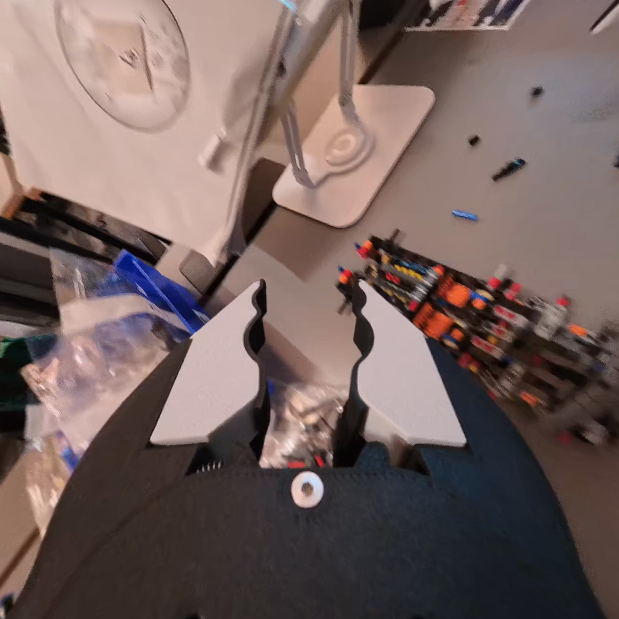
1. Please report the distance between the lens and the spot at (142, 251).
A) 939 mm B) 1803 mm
B) 1803 mm
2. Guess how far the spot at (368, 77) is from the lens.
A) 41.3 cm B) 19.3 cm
A) 41.3 cm
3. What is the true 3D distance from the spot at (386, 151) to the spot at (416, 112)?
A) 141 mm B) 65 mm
B) 65 mm
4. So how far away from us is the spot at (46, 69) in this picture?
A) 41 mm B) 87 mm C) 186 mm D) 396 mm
C) 186 mm
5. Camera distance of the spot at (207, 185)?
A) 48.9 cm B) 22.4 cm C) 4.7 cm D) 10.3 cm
B) 22.4 cm
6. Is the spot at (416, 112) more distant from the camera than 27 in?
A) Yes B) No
B) No
